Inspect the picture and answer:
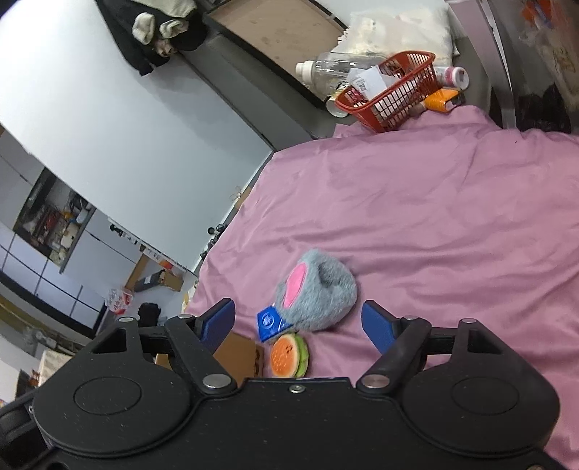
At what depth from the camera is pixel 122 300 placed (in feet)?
6.863

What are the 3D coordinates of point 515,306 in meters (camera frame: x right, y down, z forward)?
(0.183, 0.057, 0.166)

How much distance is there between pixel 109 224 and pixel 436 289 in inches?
104.20

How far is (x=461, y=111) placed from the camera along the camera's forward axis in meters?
0.355

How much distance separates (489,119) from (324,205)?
0.328m

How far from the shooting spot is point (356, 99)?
0.509 meters

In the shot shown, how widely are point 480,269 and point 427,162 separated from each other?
18.0cm

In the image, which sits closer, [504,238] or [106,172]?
[504,238]

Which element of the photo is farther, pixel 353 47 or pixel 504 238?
pixel 353 47

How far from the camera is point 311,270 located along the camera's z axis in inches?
11.34

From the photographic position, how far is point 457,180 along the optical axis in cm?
28.8

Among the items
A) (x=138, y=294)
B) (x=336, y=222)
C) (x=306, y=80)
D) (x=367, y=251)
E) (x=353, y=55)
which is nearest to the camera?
(x=367, y=251)

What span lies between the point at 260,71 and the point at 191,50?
738mm

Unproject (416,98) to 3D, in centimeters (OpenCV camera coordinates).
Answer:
(22.4, -26.3, 42.2)

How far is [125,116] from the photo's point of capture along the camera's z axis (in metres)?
1.095

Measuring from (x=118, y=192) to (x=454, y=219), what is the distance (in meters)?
1.435

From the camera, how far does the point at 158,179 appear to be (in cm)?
129.4

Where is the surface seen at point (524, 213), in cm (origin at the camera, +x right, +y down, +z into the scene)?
(24.0, -2.7, 20.9)

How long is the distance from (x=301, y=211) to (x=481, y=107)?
383mm

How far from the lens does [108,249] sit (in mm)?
2122

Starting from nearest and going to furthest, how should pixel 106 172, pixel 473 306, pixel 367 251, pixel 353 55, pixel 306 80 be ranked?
pixel 473 306 < pixel 367 251 < pixel 353 55 < pixel 306 80 < pixel 106 172

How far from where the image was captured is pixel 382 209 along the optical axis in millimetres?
352

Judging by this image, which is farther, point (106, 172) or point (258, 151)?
point (258, 151)
